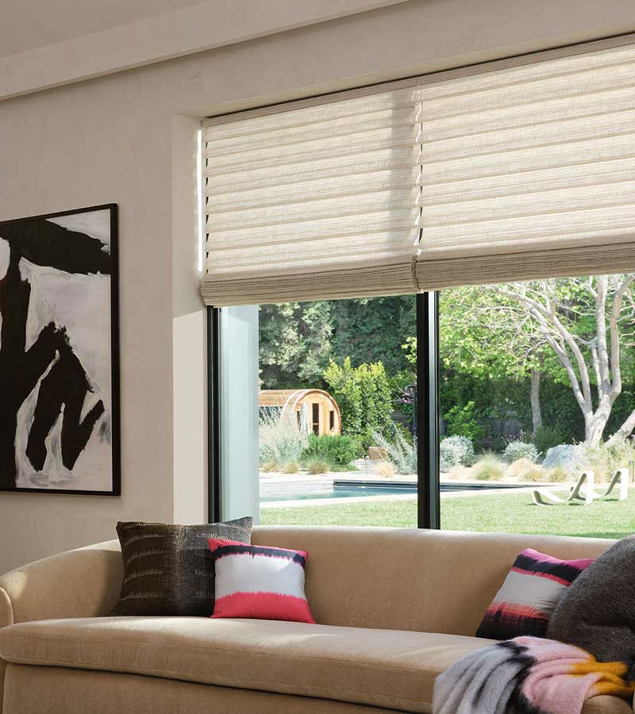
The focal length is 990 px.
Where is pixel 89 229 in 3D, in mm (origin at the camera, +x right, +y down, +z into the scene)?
(-1092, -610, 4734)

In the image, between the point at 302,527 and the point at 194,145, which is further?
the point at 194,145

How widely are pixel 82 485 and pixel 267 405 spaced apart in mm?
974

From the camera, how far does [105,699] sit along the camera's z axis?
3.28 meters

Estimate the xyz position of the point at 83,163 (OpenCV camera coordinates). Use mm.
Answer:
(-1130, -935, 4785)

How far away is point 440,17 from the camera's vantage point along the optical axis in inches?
151

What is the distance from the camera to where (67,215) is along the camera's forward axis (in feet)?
15.8

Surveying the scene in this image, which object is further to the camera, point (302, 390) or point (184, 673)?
point (302, 390)

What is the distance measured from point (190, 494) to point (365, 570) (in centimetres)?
120

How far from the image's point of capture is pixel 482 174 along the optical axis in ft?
12.8

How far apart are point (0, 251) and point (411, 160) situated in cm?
225

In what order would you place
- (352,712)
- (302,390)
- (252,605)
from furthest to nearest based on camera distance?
(302,390) → (252,605) → (352,712)

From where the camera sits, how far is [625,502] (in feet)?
12.0

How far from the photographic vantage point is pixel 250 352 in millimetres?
4656

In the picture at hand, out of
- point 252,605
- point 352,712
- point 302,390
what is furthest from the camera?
point 302,390

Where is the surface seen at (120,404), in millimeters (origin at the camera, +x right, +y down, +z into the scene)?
(-923, 225, 4633)

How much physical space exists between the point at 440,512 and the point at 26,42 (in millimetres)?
2952

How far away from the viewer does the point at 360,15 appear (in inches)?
158

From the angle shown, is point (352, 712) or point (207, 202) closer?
point (352, 712)

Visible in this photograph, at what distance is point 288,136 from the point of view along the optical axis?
4.43 m

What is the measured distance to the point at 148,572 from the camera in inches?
145

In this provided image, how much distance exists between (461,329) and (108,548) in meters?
1.67

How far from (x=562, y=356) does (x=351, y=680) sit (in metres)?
1.58
